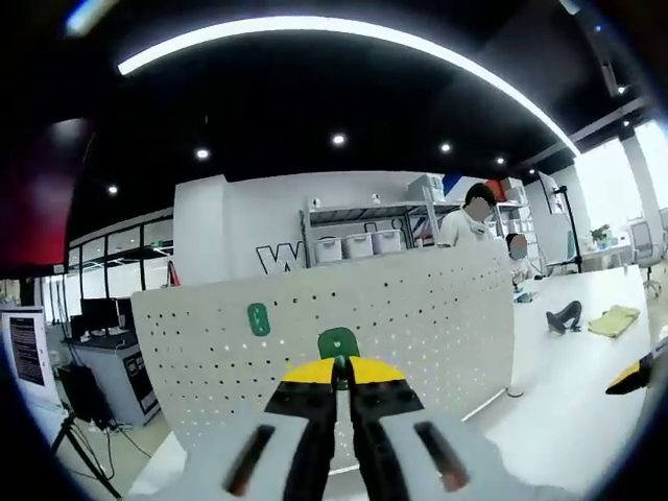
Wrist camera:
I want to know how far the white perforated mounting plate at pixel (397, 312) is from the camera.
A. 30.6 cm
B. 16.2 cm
A

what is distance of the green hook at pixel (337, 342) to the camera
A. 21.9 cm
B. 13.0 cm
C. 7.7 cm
B

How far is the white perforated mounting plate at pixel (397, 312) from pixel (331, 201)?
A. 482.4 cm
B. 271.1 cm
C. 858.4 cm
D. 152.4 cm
B

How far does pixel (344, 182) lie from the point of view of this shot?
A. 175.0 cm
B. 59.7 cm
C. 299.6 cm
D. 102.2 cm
C

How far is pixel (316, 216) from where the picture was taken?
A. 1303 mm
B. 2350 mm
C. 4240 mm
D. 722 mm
B

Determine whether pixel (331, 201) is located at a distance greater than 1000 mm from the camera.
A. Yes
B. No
A

